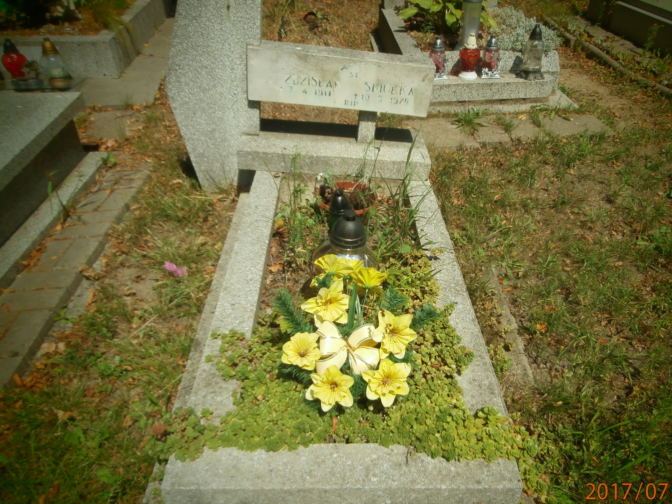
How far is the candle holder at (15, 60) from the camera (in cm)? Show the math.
Endpoints: (3, 45), (24, 75)
Real size ≈ 25.0 cm
Size in the image = sqrt((24 - 3)^2 + (75 - 45)^2) = 37 px
Focal length ≈ 530 px
Depth = focal length * real size / size in the image = 530 * 25.0 / 37 = 358.1 cm
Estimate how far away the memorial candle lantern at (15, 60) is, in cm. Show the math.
Endpoints: (3, 46), (24, 77)
Real size ≈ 25.3 cm
Size in the image = sqrt((24 - 3)^2 + (77 - 46)^2) = 37 px
Depth = focal length * real size / size in the image = 530 * 25.3 / 37 = 362.4 cm
